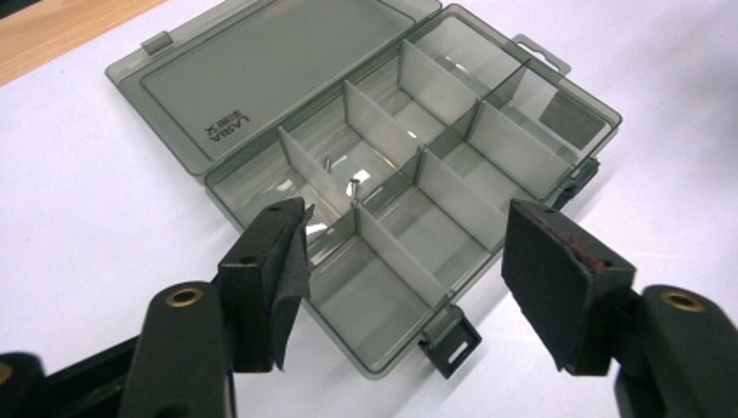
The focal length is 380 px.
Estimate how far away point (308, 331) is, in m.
0.203
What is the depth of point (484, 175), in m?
0.242
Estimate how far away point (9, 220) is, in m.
0.223
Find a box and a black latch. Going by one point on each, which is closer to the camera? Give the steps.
Box: pixel (368, 107), depth ≈ 21.9 cm
Black latch: pixel (451, 338), depth ≈ 18.4 cm
Depths: 18.4 < 21.9
Answer: black latch
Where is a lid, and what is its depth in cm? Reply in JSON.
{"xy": [221, 74], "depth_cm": 26.7}
